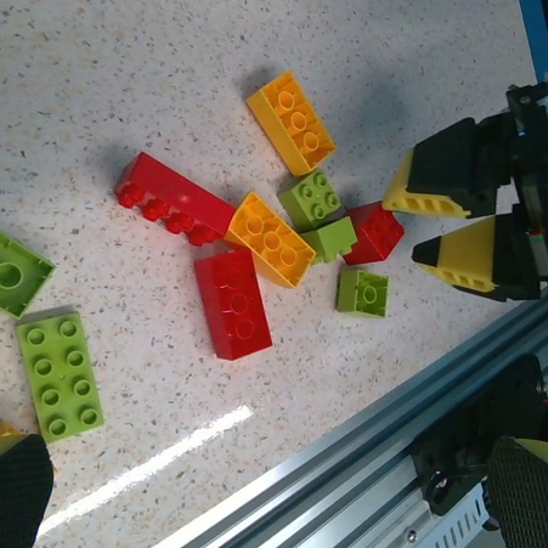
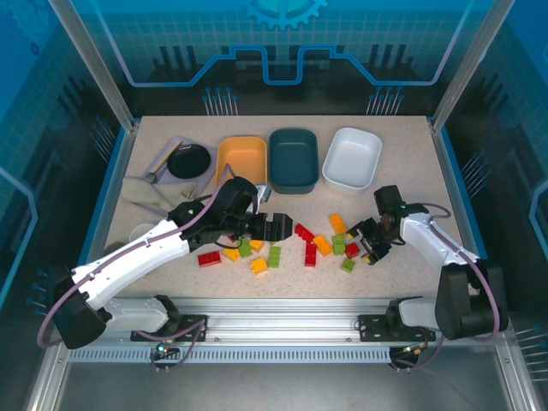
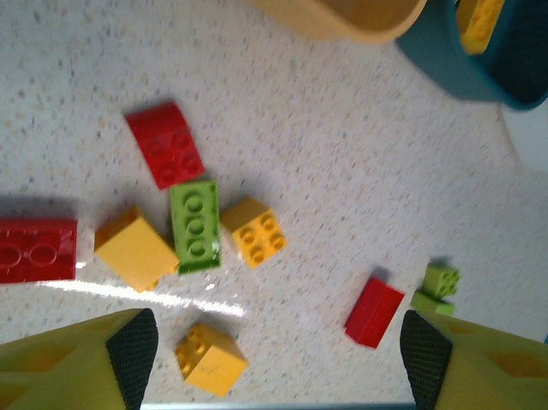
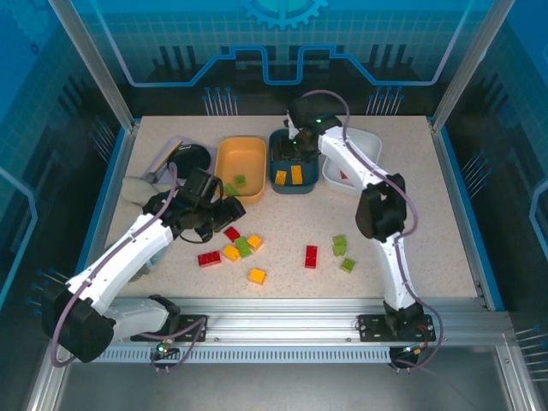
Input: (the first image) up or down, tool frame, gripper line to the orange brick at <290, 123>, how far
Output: The orange brick at <290, 123> is 26 mm up.
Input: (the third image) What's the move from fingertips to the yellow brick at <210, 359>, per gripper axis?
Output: The yellow brick at <210, 359> is 48 mm left, 131 mm down and 91 mm forward.
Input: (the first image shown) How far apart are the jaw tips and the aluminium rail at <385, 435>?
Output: The fingertips are 320 mm from the aluminium rail at <385, 435>.
